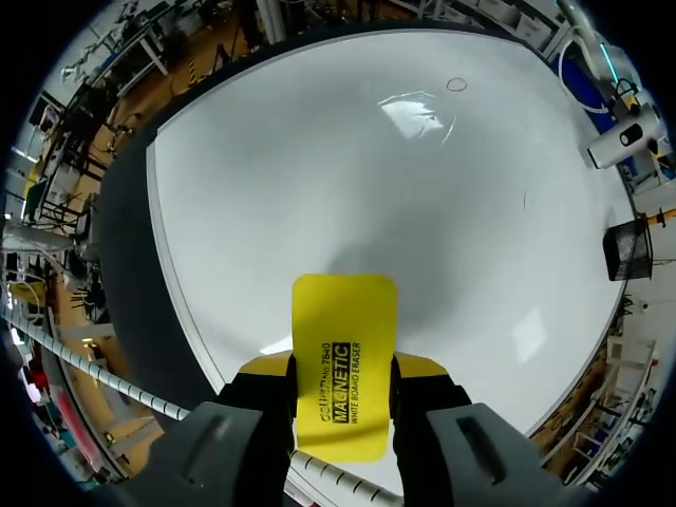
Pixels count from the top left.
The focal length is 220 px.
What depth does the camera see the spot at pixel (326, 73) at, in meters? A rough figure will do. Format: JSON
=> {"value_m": 0.19}
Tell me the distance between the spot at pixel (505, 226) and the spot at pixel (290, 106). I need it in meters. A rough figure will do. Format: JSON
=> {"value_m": 0.24}
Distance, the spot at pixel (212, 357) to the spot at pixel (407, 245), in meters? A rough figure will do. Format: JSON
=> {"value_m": 0.19}
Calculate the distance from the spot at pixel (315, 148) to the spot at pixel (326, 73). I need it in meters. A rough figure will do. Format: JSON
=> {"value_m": 0.12}
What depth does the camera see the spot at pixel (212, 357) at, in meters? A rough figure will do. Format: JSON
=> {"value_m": 0.15}
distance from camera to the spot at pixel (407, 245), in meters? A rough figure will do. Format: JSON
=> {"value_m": 0.16}
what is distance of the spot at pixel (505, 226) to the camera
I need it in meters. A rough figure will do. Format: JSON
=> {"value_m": 0.16}
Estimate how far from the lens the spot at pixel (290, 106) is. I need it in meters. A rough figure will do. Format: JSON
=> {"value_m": 0.18}
